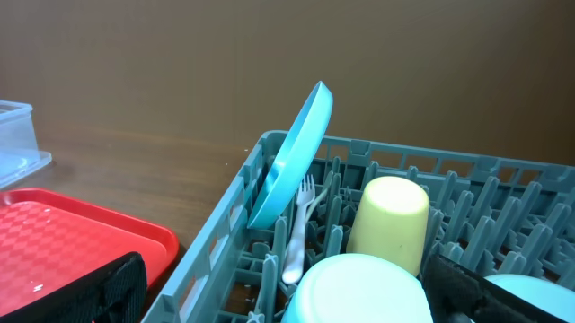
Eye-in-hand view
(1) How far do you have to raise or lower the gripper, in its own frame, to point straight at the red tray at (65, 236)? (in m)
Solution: Shift 0.161 m down.
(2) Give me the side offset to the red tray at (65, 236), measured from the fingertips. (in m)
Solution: Just about 0.272 m left.
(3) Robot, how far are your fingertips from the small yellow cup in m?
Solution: The gap is 0.179 m.
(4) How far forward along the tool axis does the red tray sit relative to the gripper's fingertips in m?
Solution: 0.211 m along the approach axis.
